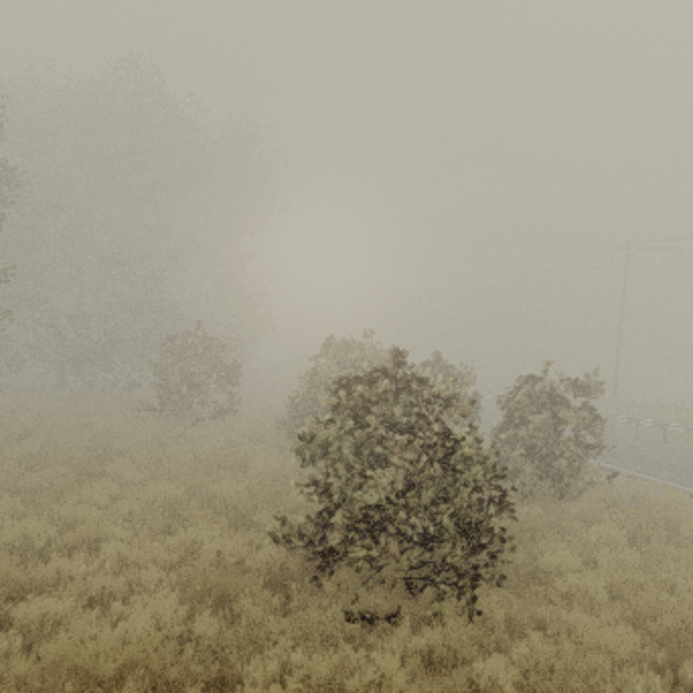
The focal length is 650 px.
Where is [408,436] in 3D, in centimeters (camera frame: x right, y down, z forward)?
(74, 98, 740)

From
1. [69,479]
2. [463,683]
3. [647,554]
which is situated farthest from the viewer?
[69,479]

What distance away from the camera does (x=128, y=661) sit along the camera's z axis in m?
5.68

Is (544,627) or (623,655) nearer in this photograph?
(623,655)

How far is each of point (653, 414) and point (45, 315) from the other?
29.7 m

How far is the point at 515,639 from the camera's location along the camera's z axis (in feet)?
23.7

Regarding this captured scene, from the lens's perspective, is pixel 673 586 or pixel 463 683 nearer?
pixel 463 683

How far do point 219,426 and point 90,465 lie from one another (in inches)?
386

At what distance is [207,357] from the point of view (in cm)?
2600

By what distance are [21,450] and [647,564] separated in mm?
12997

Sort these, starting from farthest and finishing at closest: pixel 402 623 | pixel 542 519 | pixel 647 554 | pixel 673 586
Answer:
1. pixel 542 519
2. pixel 647 554
3. pixel 673 586
4. pixel 402 623

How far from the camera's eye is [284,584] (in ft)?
28.8

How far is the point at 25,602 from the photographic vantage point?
7.45 metres

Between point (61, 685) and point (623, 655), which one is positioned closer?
point (61, 685)

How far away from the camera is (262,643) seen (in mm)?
6337

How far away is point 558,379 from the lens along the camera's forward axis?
1470cm

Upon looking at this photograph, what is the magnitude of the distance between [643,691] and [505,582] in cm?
333

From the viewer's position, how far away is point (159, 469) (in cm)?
1499

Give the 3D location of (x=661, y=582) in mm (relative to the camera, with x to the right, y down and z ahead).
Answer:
(3928, 2898, 7904)

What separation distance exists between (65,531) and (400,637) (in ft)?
18.3

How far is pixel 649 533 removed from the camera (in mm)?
10468
